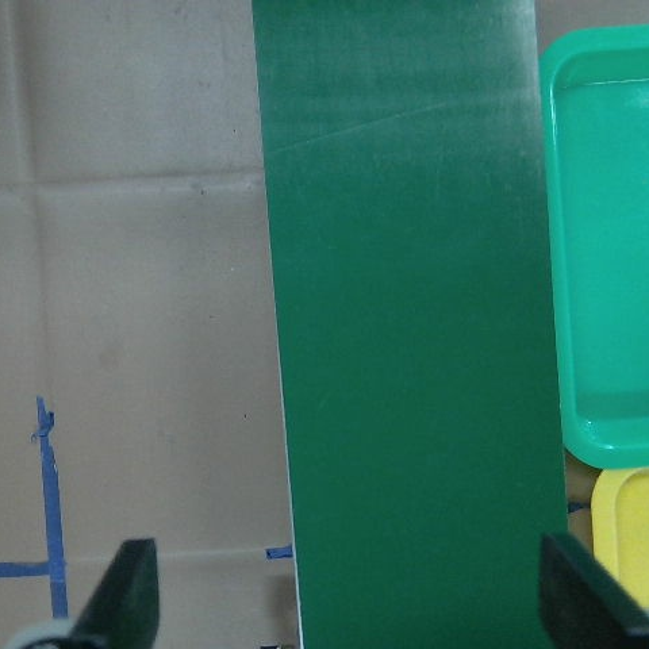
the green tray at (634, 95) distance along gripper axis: 0.254 meters
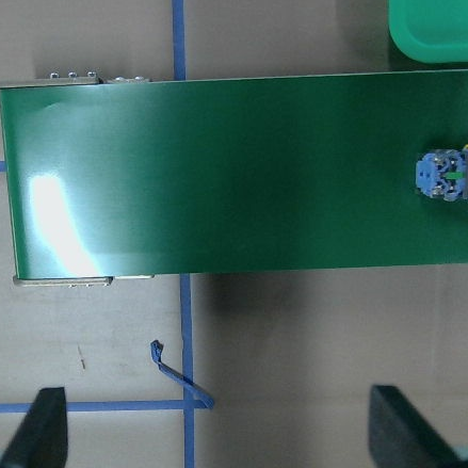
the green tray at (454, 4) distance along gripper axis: 0.289 meters
